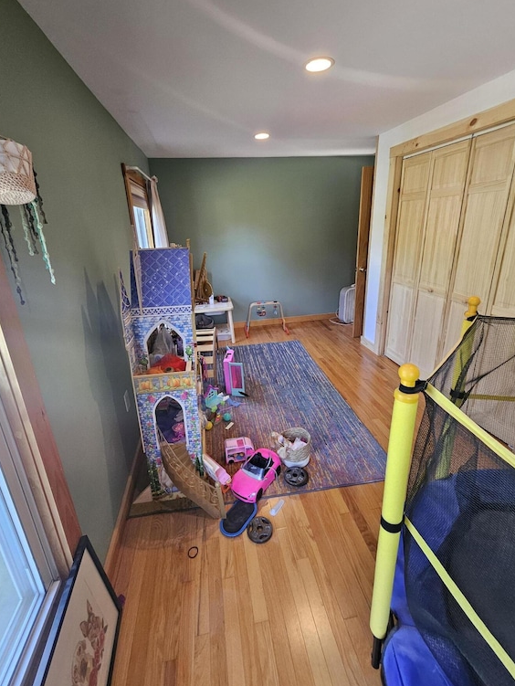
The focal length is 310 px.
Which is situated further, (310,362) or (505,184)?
(310,362)

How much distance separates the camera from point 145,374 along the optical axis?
1.69m

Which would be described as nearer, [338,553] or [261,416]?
[338,553]

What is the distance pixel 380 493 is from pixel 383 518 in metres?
1.03

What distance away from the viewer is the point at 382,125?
9.49 ft

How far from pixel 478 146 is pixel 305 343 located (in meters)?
2.62

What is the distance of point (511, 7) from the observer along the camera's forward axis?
1236mm

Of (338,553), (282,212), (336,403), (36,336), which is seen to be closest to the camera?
(36,336)

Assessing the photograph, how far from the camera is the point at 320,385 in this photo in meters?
3.17

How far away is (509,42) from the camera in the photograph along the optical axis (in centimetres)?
151

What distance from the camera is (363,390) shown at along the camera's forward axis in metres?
3.08

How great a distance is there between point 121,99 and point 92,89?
0.21 metres

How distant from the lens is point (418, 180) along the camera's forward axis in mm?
2883

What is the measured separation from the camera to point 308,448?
2.15m

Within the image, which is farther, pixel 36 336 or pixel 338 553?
pixel 338 553

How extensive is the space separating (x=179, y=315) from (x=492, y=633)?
1576 mm

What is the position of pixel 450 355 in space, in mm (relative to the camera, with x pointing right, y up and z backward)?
(714, -43, -1193)

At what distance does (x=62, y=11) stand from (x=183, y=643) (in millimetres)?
2437

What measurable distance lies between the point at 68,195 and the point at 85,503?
139 cm

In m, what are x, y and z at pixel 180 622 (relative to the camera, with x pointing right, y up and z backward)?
(-0.33, -1.16, -1.36)

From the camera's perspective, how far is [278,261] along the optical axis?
4696mm

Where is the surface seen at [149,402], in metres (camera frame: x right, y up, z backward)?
(-0.59, -0.31, -1.70)

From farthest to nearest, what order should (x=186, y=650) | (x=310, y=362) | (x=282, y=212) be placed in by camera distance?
(x=282, y=212)
(x=310, y=362)
(x=186, y=650)
